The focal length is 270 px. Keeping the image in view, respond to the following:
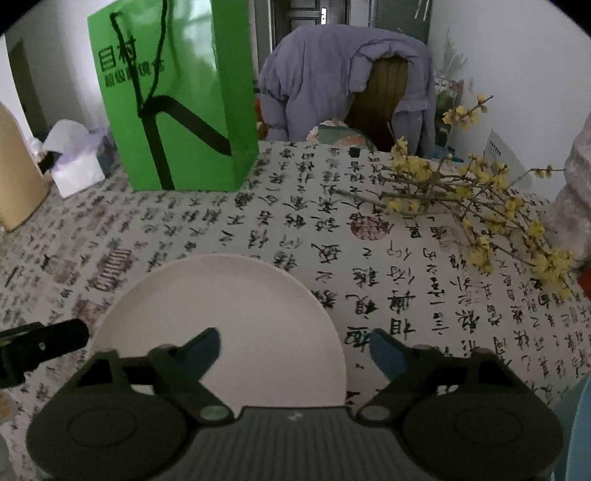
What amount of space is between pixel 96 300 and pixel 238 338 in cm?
17.0

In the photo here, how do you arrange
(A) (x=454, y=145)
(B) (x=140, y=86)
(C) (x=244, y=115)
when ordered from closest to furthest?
1. (B) (x=140, y=86)
2. (C) (x=244, y=115)
3. (A) (x=454, y=145)

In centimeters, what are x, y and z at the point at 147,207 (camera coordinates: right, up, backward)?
(-20.0, 8.0, -32.5)

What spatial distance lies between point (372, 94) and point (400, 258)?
0.738 meters

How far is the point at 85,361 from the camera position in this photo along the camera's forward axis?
0.633ft

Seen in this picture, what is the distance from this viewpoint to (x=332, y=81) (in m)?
0.737

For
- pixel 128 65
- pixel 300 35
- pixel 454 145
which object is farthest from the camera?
pixel 454 145

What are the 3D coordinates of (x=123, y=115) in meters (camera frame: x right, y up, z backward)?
(-0.218, 0.191, -0.256)

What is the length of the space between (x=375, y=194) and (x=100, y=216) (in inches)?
15.13

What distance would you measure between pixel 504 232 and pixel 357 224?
0.214 meters

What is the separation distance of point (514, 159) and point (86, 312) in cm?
135.4

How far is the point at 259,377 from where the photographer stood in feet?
0.643

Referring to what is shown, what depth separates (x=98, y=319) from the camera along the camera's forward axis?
0.223 meters

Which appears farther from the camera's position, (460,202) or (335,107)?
(335,107)

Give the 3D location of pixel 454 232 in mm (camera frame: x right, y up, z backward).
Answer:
(188, 41, -285)

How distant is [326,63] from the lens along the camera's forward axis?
0.705m

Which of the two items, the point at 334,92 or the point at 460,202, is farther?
the point at 334,92

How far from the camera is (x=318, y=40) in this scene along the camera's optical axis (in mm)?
661

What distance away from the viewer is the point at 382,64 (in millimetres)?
671

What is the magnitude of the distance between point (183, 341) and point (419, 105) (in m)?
0.891

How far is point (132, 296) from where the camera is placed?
210 millimetres

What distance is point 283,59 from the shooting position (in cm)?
71.3

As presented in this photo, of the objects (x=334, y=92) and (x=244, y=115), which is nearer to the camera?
(x=244, y=115)
